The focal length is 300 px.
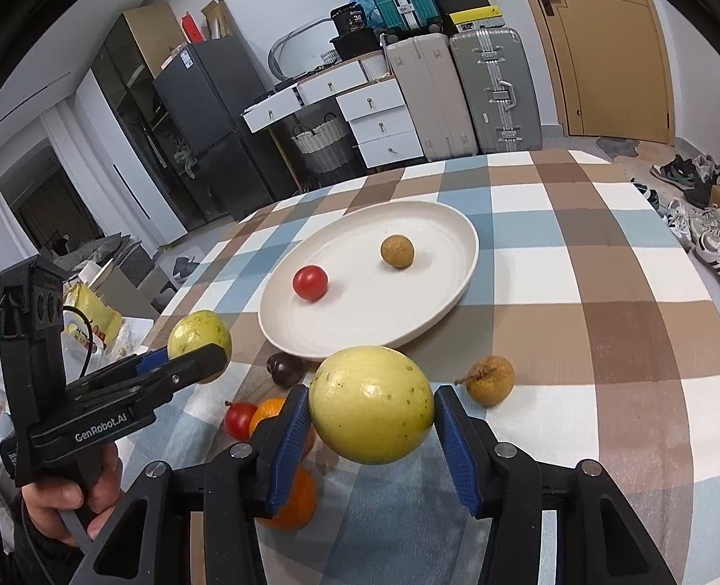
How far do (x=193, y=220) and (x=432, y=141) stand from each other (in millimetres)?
2312

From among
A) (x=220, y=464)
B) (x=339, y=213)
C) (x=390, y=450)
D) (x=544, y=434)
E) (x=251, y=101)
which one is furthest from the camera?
(x=251, y=101)

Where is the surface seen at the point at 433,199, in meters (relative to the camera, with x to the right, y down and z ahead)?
(0.087, -0.113, 0.345)

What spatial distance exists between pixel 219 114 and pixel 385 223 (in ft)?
6.390

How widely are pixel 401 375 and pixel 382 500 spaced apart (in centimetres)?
8.6

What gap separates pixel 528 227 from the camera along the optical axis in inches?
9.66

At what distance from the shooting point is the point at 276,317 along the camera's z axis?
263mm

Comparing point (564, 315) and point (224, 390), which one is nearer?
point (564, 315)

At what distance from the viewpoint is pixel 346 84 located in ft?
4.334

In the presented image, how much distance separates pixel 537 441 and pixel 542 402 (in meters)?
0.023

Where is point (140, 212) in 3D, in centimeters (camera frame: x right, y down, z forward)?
(-248.0, -96.0, 267.5)

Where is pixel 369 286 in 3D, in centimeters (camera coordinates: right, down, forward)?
(0.9, -0.5, 26.3)

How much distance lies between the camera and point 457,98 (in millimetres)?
1212

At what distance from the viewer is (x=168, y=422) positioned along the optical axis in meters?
0.240

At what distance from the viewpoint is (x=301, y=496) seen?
12.6cm

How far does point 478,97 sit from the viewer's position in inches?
45.39

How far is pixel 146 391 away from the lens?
0.125 m

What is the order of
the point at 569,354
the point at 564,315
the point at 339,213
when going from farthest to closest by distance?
1. the point at 339,213
2. the point at 564,315
3. the point at 569,354

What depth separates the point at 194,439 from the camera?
212 mm

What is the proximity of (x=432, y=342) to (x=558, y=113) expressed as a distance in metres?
2.054

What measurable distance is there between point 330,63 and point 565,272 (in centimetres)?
178.2

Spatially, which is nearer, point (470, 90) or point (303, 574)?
point (303, 574)

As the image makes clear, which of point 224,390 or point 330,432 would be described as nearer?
point 330,432
